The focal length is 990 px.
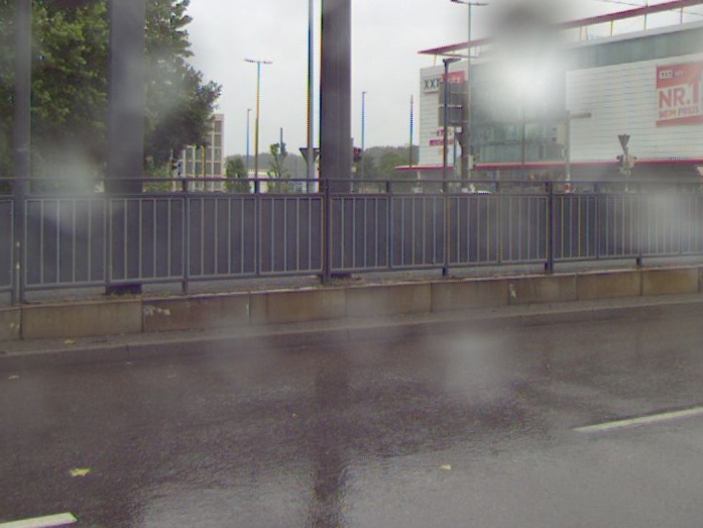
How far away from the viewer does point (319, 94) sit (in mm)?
9587

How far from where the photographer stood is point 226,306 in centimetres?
860

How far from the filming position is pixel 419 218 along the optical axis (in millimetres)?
9901

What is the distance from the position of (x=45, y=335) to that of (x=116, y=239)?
959 mm

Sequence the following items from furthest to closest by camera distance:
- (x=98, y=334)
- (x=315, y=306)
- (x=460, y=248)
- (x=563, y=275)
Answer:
(x=563, y=275)
(x=460, y=248)
(x=315, y=306)
(x=98, y=334)

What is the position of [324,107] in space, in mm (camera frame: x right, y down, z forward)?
(-269, -1472, 9654)

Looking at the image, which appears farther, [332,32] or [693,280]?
[693,280]

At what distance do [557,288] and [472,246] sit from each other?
1128 millimetres

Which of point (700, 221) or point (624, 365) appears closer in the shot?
point (624, 365)

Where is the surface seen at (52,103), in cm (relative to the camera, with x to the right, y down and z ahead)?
(-1055, -544, 3430)

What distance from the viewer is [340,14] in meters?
9.61

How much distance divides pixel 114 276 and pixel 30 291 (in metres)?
0.70

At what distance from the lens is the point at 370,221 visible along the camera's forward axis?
9.60 meters

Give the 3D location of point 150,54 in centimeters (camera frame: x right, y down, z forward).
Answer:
(-793, -794, 3831)

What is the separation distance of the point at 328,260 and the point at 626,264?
3.95 meters

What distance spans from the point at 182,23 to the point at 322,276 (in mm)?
32325

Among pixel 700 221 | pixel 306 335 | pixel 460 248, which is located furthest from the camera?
pixel 700 221

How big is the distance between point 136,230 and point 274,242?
1359mm

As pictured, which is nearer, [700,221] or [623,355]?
[623,355]

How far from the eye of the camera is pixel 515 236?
34.6 ft

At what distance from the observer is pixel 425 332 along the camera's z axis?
9.18 m

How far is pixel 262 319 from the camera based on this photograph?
28.5 ft

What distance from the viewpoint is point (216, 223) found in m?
8.68
